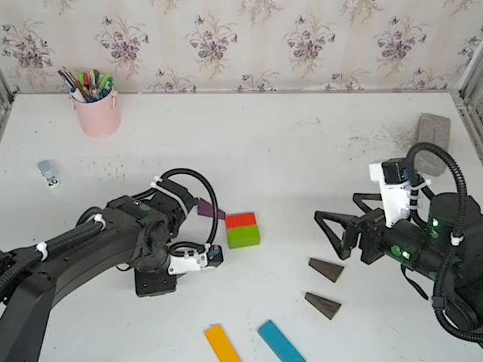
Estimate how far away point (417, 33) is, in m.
1.158
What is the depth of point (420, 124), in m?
1.158
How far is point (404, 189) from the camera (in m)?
0.660
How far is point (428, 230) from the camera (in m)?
0.610
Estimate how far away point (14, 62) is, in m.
1.177
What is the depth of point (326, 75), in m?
1.239
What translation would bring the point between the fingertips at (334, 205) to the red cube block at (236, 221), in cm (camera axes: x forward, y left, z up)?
20.8, 14.8, -5.8
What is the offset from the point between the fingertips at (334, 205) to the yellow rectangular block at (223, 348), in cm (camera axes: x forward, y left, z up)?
7.3, 17.4, -25.4
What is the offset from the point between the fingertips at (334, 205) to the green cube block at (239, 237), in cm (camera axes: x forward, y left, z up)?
19.1, 14.2, -8.8
